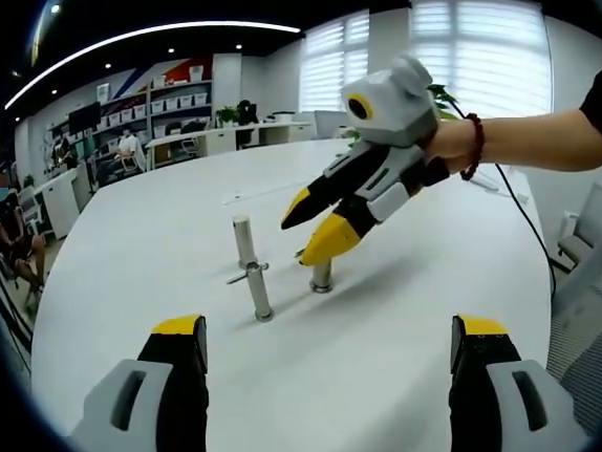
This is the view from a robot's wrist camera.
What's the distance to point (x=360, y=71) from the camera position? Roughly 2.72 meters.
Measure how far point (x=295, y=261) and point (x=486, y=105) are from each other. Roughly 2.54 meters.
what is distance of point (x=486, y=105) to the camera Roughly 1.42 meters.
